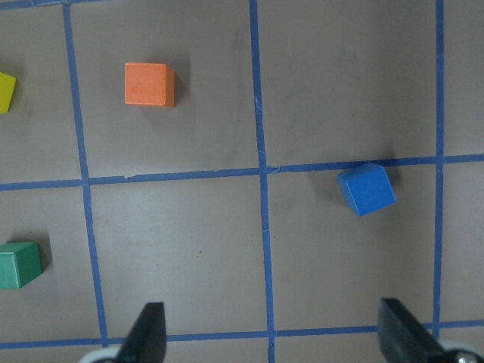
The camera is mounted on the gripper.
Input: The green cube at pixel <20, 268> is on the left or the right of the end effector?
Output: left
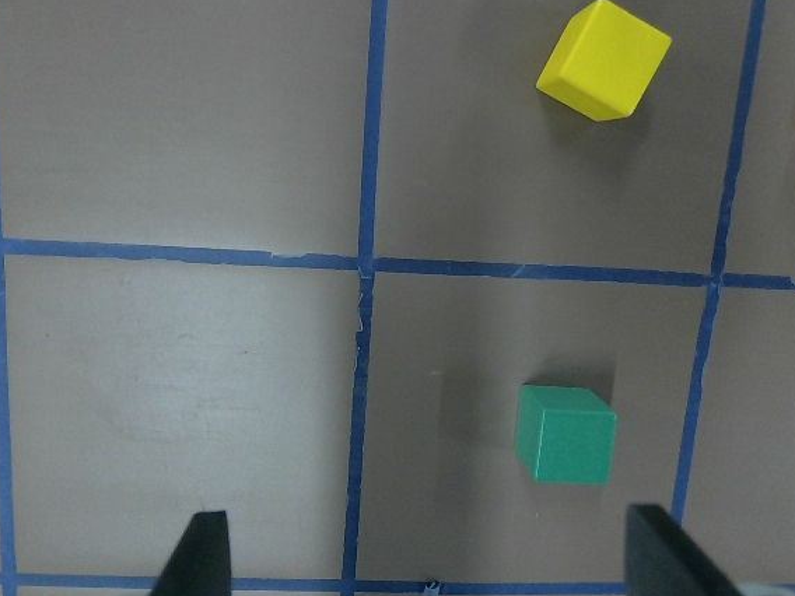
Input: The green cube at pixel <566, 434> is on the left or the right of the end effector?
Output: right
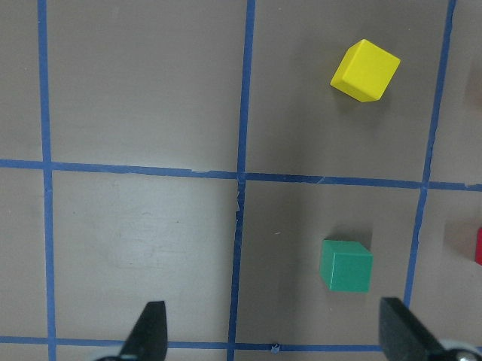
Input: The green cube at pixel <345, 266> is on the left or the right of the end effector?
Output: right
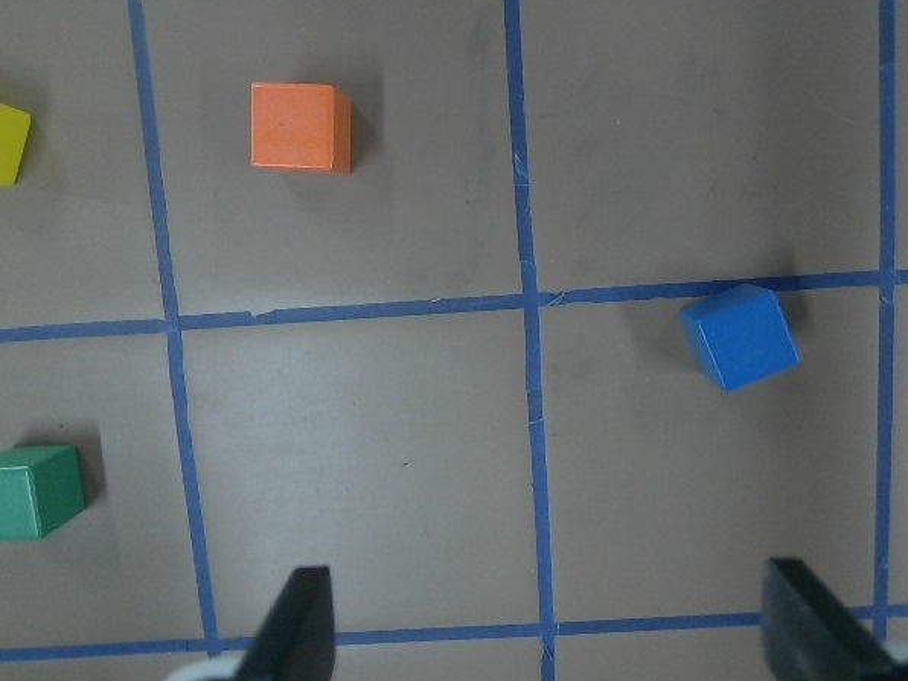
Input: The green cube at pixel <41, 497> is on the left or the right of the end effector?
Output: left
